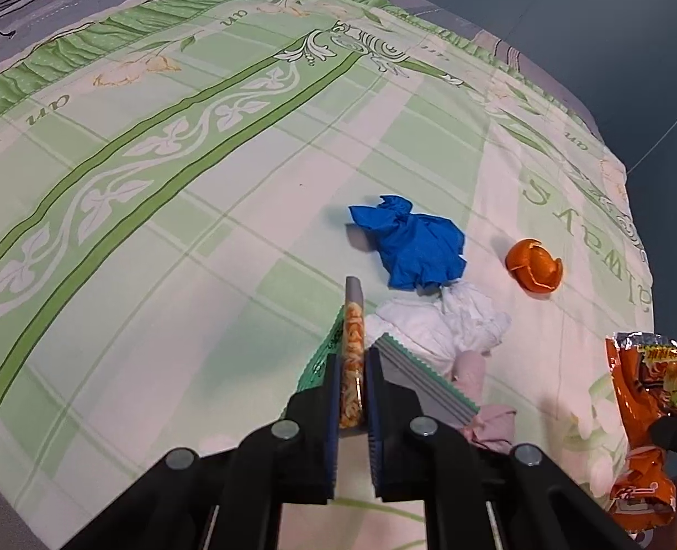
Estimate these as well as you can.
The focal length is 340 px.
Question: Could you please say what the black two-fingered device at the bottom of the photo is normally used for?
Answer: Gripping and picking up objects

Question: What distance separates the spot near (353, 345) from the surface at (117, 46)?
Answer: 55.5 centimetres.

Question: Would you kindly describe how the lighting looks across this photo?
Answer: The lighting is fairly dim and uneven, with the upper right corner in shadow.

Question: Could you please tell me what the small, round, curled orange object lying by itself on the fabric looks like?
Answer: A piece of orange peel

